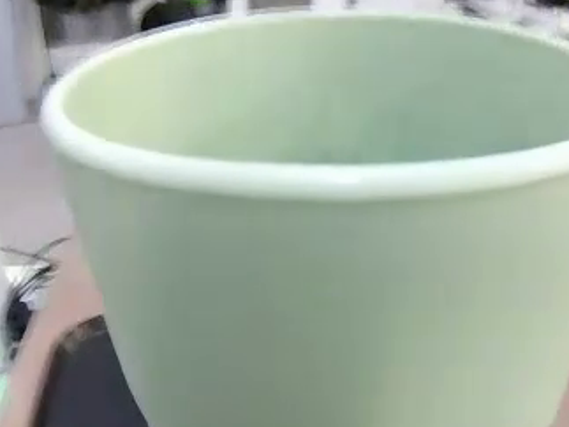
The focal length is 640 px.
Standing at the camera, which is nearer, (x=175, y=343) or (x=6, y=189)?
(x=175, y=343)

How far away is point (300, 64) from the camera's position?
12.0cm

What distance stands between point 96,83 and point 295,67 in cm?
4.1

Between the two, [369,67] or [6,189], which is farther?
[6,189]

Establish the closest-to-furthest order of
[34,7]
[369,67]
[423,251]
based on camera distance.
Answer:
[423,251] → [369,67] → [34,7]

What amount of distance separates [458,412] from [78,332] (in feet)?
1.987

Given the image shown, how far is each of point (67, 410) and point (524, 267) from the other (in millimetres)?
553

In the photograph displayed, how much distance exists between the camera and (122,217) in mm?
62

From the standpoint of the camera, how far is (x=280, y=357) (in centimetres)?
6.4

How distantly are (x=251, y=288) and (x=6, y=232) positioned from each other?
3.024 metres

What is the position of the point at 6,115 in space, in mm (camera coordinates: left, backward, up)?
(1846, -3946, 672)

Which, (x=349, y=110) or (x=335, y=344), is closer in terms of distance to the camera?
(x=335, y=344)

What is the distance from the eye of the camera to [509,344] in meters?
0.066

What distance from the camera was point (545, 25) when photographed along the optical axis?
2667 mm

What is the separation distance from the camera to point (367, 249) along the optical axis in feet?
0.185

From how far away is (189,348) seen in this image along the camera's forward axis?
0.069 meters

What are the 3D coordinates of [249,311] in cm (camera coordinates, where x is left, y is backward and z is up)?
(0.3, -6.2, -1.0)

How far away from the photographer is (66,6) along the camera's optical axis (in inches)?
144.59

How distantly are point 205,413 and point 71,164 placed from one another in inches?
1.32

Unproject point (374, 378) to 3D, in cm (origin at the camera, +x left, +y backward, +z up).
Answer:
(-0.9, -6.5, -1.7)

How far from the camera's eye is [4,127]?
402.7 cm

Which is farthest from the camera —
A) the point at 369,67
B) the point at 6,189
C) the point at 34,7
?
the point at 34,7
